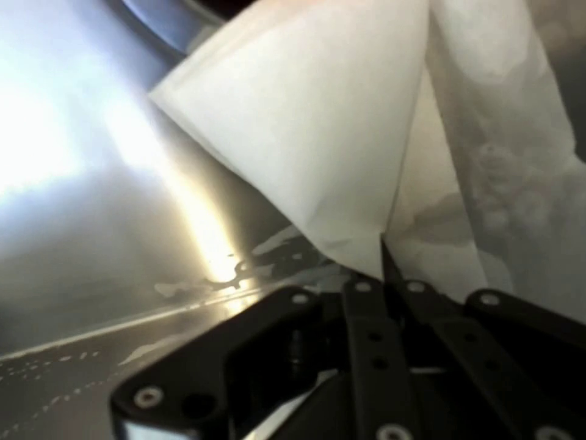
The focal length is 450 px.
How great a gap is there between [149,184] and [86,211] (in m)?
0.024

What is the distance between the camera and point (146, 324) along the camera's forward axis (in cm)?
18.9

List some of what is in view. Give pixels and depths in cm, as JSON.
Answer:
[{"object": "white paper towel", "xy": [338, 121], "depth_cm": 12.6}]

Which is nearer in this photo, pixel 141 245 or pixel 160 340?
pixel 141 245

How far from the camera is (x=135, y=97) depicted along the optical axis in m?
0.127

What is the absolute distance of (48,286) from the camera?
167mm

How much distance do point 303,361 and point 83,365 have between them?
12.0cm

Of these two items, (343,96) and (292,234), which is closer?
(343,96)

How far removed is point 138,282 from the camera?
0.174m

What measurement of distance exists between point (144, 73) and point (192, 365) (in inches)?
3.14

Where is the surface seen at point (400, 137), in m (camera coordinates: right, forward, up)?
(0.032, 0.133, 0.024)

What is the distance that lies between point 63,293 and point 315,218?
10.4 cm

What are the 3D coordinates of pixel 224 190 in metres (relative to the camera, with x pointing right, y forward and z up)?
(-0.024, 0.154, 0.010)

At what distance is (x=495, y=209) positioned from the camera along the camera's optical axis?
0.166 meters

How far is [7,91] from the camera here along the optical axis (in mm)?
119

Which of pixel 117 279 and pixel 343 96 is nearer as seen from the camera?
pixel 343 96

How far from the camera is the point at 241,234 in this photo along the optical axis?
0.168 m

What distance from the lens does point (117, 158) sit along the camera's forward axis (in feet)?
0.455
